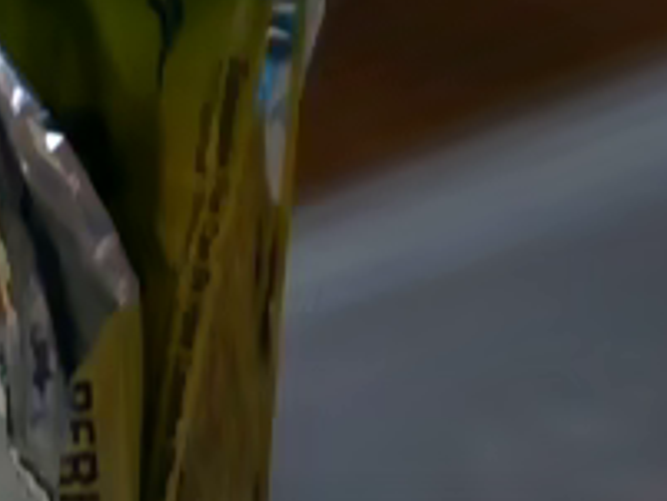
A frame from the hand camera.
1. Find the distance between point x=502, y=227 and the camera.
27.6 centimetres
2. From this vantage point, how far off is point x=555, y=250?
27.6 centimetres
3. Taking 20 centimetres as the threshold, is point x=462, y=111 beyond it from the camera? (Y/N)
Y
4. What's the spatial distance between point x=502, y=227 and point x=622, y=489?
6.8 centimetres
5. Estimate the distance from the camera to point x=446, y=293.
27.2 centimetres
6. Point x=462, y=111 from point x=446, y=293, distance?
4.5 centimetres
7. what's the real distance point x=555, y=250 to point x=350, y=399
6.1 centimetres
